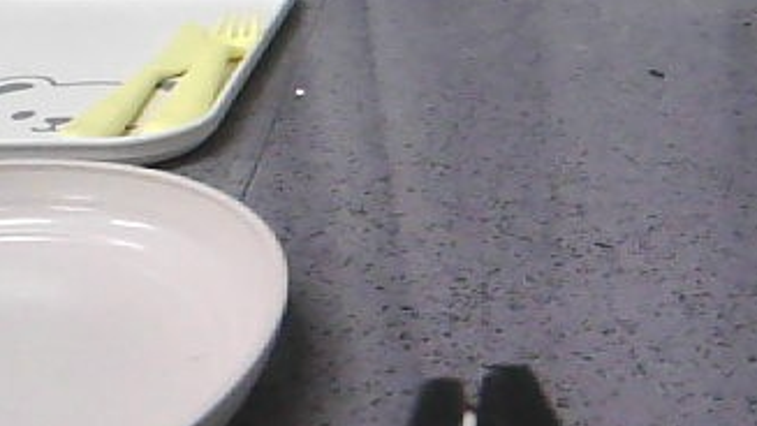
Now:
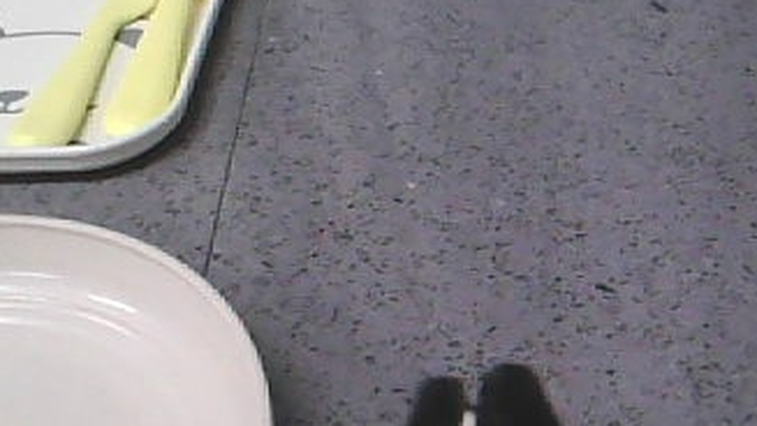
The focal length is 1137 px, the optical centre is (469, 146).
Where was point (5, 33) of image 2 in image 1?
[56, 83]
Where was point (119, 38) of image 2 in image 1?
[158, 86]
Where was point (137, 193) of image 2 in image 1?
hidden
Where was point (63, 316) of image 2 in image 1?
[95, 246]
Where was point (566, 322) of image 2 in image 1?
[565, 264]
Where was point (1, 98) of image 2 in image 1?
[49, 121]
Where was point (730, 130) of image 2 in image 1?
[722, 148]
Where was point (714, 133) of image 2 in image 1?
[707, 149]
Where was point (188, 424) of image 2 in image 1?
[207, 316]
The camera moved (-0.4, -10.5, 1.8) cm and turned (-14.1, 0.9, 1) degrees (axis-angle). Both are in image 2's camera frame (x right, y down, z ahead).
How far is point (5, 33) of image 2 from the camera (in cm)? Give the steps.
Same point in image 1: (56, 83)
Lens distortion: small
Corrected for the turn = (56, 83) rotated by (14.1, -0.9, -1) degrees = (13, -201)
Disparity in y = -201 - 33 = -234 px
Pixels from centre = -201 - 146 = -347 px
Depth = (focal length · move down - pixels from centre · move ahead) / disparity = (1137 · (-10.5) - (-347) · 1.8) / (-234) = (-11938.5 - (-624.6)) / (-234) = -11313.9 / (-234) = 48.4 cm
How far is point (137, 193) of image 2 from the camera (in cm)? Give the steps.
Same point in image 1: hidden, so can't triangulate
Estimated depth ≈ 39.4 cm
